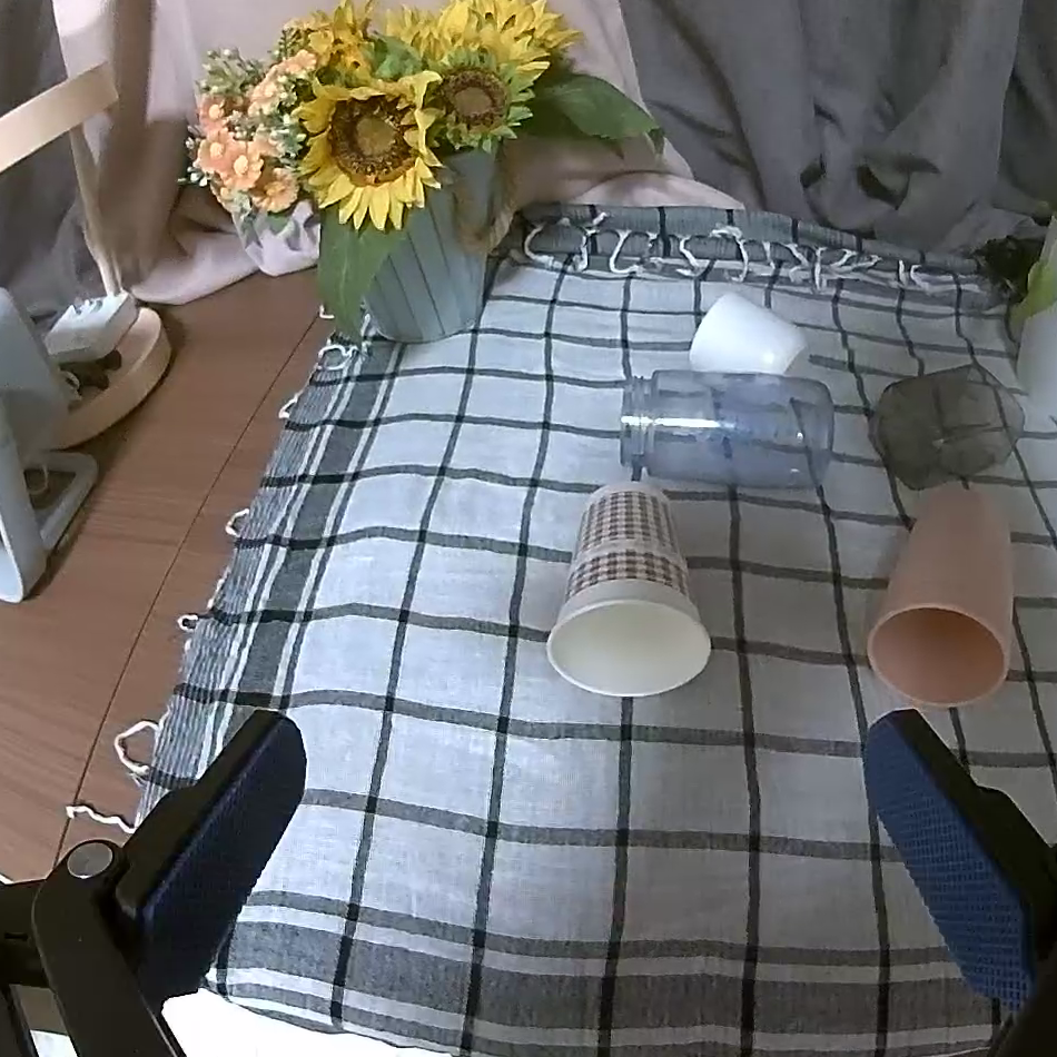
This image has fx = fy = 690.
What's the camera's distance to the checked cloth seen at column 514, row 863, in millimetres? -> 277 mm
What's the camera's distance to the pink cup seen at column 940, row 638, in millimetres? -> 323 mm
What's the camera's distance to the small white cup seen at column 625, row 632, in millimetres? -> 301 mm
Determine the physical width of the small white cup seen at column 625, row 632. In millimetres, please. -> 62 mm
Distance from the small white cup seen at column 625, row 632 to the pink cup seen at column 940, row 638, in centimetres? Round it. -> 17 cm
